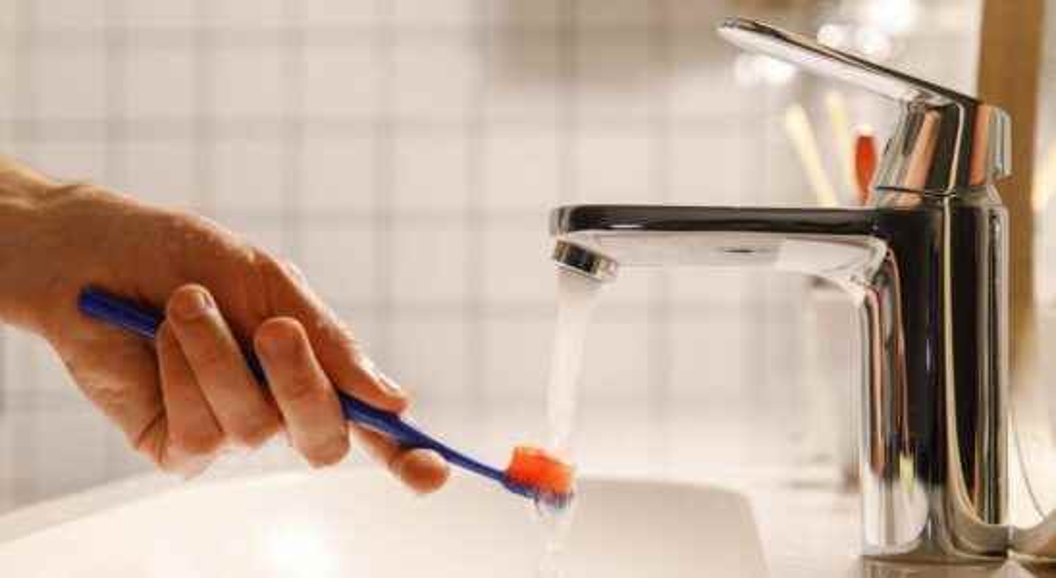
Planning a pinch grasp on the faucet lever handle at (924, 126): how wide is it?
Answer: In reality, the faucet lever handle at (924, 126) is 1.4 in wide.
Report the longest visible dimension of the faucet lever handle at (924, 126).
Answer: The maximum extent of the faucet lever handle at (924, 126) is roughly 4.0 in.
